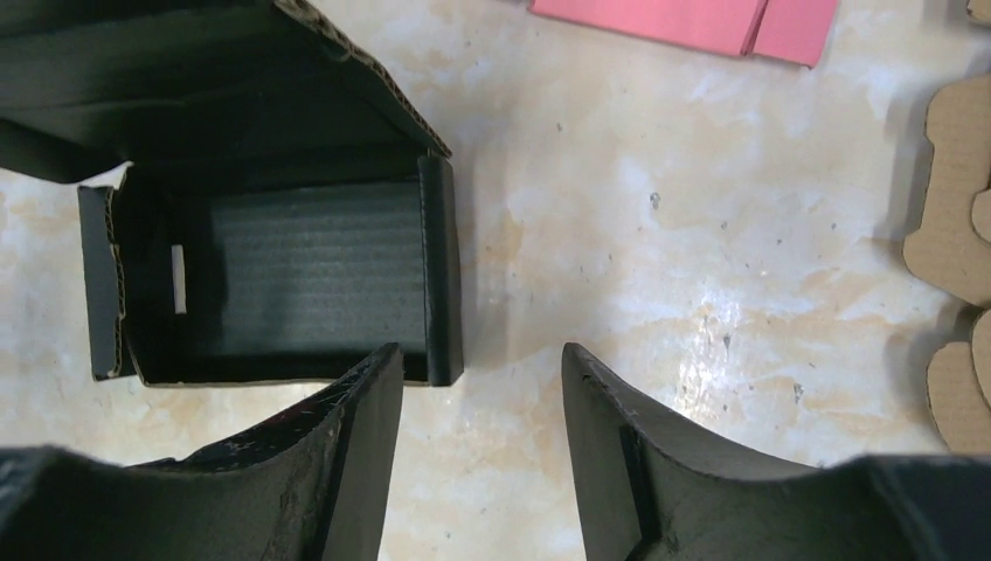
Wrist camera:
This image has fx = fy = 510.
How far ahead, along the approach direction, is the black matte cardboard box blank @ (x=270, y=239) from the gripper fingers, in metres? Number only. 0.070
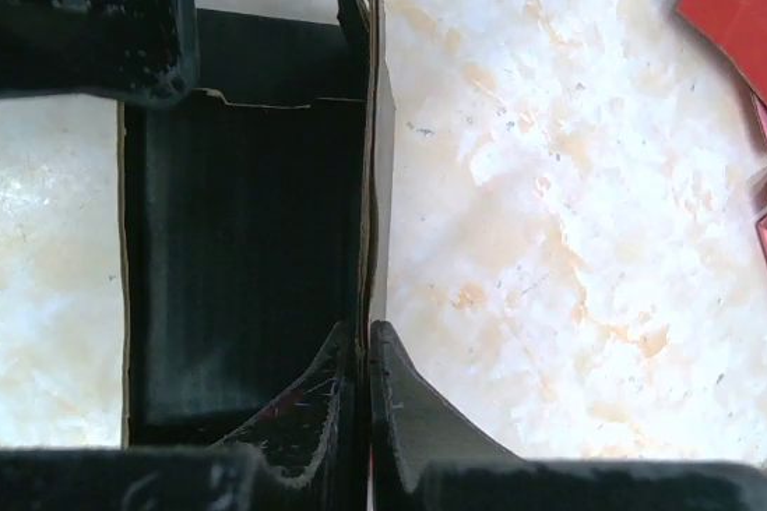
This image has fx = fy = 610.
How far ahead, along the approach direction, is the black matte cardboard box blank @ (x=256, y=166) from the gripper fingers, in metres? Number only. 0.075
